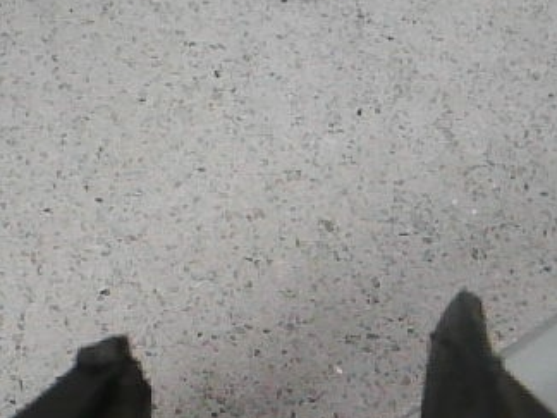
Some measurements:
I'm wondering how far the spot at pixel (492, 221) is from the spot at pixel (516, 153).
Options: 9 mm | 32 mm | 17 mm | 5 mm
32 mm
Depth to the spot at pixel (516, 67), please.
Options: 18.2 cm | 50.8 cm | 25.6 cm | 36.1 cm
36.1 cm
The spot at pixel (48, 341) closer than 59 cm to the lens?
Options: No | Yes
Yes
